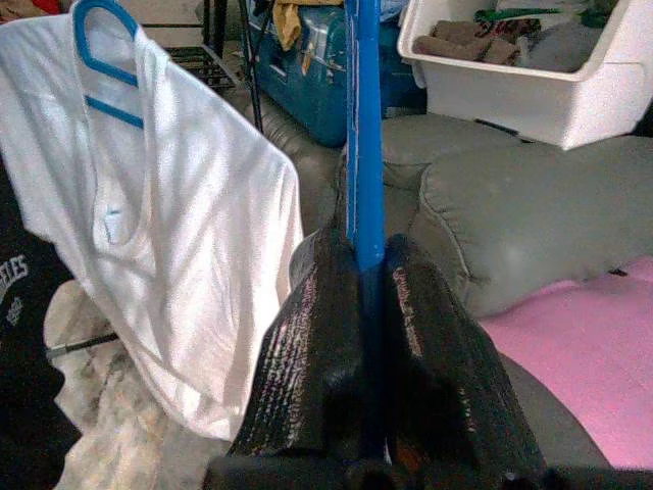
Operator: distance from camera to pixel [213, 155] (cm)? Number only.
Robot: 37.0
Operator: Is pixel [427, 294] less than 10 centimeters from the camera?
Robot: Yes.
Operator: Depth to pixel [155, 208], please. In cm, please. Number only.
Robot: 40.3
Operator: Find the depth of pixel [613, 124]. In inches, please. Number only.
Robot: 30.4
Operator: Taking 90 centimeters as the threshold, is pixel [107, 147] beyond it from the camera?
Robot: No.
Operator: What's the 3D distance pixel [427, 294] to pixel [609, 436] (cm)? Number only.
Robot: 48.2
